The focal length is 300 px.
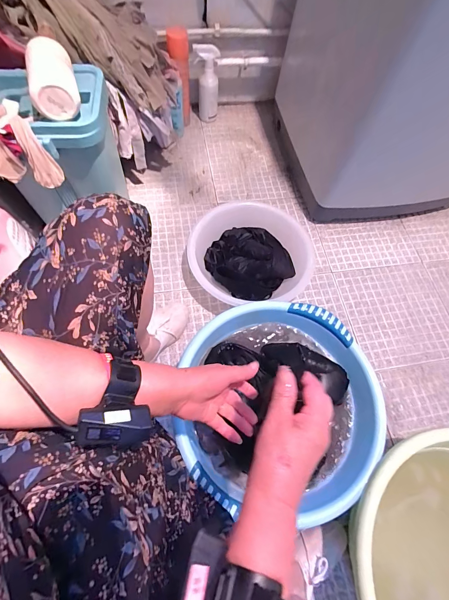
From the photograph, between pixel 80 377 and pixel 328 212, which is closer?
pixel 80 377

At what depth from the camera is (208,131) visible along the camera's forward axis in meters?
1.10

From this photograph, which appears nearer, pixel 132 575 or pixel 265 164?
pixel 132 575

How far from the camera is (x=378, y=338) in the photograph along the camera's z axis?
821 millimetres

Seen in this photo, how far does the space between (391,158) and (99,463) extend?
952 millimetres

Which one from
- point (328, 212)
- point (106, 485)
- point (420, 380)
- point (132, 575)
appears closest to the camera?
point (132, 575)

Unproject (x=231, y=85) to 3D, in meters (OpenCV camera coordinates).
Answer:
(0.026, -0.767, 1.089)

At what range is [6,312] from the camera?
0.34m

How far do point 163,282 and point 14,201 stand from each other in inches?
15.37

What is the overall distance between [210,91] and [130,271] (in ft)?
3.01

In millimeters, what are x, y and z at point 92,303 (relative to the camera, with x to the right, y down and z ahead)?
(-155, 5, 360)

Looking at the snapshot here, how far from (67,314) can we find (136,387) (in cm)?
11.6

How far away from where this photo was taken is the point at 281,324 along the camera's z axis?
0.70m

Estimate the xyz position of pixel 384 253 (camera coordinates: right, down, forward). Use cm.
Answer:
(49.5, -14.3, 94.0)

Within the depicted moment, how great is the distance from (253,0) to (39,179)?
0.85m

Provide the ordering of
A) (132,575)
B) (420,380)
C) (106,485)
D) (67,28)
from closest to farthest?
(132,575) → (106,485) → (67,28) → (420,380)

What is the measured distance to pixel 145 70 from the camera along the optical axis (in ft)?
2.46

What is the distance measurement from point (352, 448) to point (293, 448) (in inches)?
15.12

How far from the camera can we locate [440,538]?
536 millimetres

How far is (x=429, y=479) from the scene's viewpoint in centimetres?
58.8

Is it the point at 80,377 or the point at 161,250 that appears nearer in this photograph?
the point at 80,377

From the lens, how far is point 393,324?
2.760 feet

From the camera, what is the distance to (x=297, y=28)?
88.2 cm
